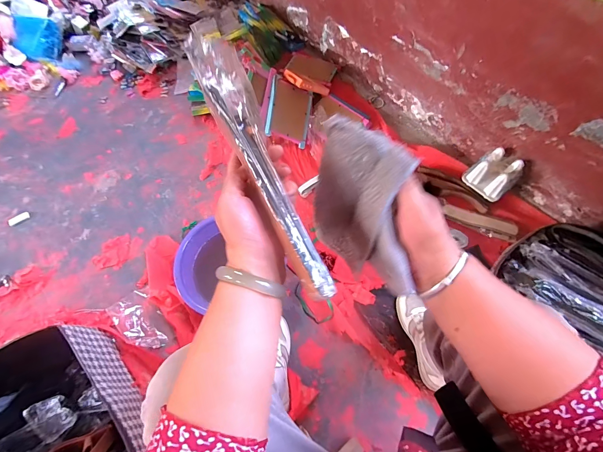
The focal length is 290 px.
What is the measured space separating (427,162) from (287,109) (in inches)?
20.68

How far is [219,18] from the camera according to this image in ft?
4.255

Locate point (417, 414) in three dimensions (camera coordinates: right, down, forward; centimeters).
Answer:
(27.0, 43.9, 67.9)

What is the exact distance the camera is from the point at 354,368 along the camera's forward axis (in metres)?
0.759

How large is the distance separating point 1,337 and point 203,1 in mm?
1475

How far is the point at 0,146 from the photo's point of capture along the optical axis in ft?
3.754

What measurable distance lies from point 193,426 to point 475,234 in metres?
0.881

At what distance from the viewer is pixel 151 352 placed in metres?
0.782

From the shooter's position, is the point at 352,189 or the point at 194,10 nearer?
the point at 352,189

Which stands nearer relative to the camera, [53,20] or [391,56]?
[391,56]

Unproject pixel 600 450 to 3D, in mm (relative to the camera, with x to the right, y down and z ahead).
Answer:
(231, 174, 225)

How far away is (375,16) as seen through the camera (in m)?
0.973

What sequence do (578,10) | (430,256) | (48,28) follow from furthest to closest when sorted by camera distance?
1. (48,28)
2. (578,10)
3. (430,256)

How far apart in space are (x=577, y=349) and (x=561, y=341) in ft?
0.046

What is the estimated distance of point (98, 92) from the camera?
1.271 metres

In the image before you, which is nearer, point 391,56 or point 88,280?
point 88,280

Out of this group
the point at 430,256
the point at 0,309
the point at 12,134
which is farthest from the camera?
the point at 12,134

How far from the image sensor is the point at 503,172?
863mm

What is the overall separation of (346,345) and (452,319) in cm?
54.8

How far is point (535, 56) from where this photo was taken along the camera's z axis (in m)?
0.710

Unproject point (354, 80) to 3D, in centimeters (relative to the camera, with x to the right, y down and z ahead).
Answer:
(22.4, -60.9, 122.3)

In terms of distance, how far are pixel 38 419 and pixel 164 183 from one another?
0.711 metres

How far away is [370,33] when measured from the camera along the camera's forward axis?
1.028 metres
